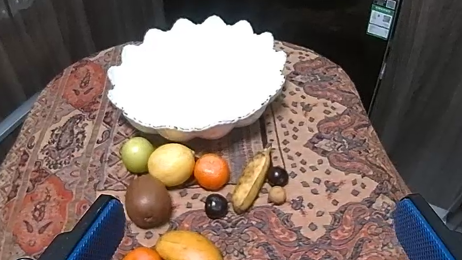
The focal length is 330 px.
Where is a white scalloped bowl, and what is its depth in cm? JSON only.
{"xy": [179, 97], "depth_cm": 53.5}
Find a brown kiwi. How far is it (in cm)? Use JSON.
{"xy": [146, 198], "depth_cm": 34.8}
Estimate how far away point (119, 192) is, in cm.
40.1
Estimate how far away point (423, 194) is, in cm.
80.2
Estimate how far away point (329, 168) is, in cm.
43.5
